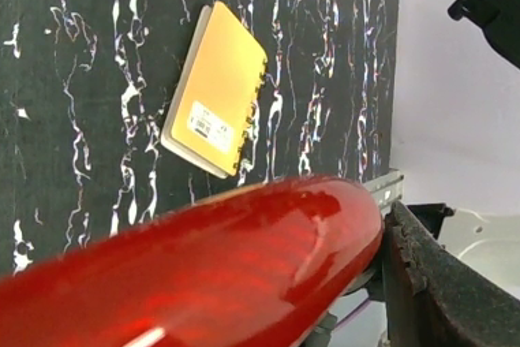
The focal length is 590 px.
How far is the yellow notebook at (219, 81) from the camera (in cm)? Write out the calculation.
Actual size: about 11.1 cm
Opposite edges: (195, 164), (238, 20)
Size in the image = sqrt((238 - 195)^2 + (164 - 20)^2) = 150 px
Depth = focal length * actual size / size in the image = 590 * 11.1 / 150 = 43.7 cm
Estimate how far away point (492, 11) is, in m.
0.31
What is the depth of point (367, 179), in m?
0.77
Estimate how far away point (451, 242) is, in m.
0.52
